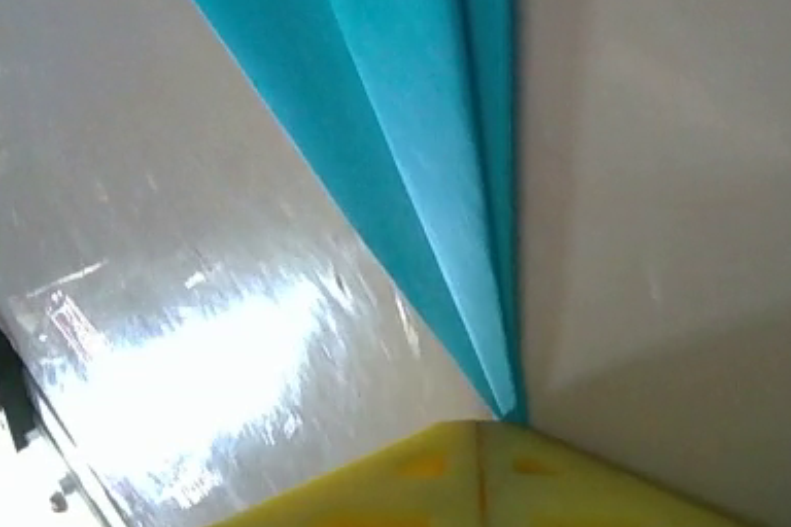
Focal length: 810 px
to get to the creased layers at <415, 52>, which way does the gripper go and how far on each axis
(in cm)
Answer: 0.7 to the left, 4.9 up and 0.3 forward
